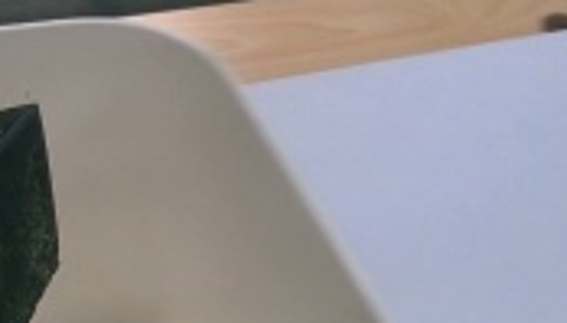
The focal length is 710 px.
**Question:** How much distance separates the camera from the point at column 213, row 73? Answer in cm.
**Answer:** 18.2 cm

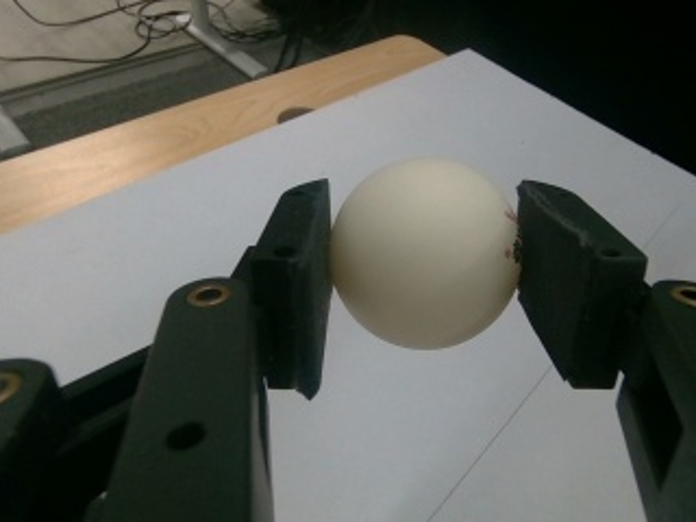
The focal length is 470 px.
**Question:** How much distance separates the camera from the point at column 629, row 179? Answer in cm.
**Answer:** 43.7 cm

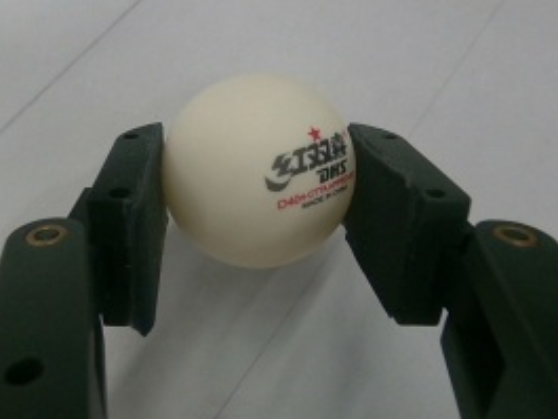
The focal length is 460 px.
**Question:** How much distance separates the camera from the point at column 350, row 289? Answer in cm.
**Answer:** 12.2 cm

